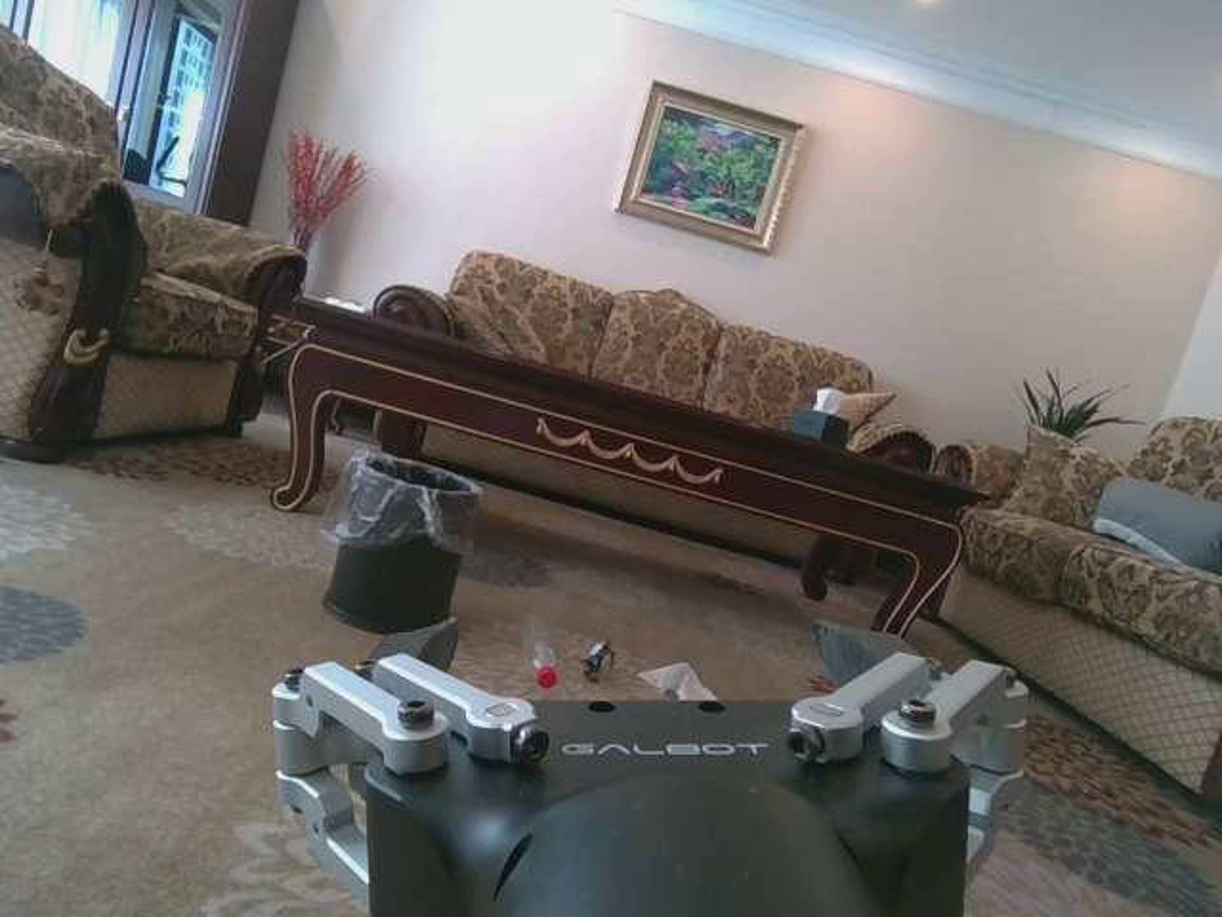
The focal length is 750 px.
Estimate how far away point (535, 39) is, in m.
3.626
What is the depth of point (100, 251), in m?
1.565
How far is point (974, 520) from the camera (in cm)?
237.1
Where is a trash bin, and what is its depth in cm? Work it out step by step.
Location: (401, 516)
Endpoints: (322, 529), (460, 563)
Apparent size = sqrt((460 - 322)^2 + (563 - 529)^2) = 142 px
Actual size: about 23.8 cm
Distance = focal length * actual size / apparent size = 750 * 23.8 / 142 = 125.7 cm
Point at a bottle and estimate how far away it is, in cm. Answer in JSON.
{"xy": [541, 654], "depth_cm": 122.8}
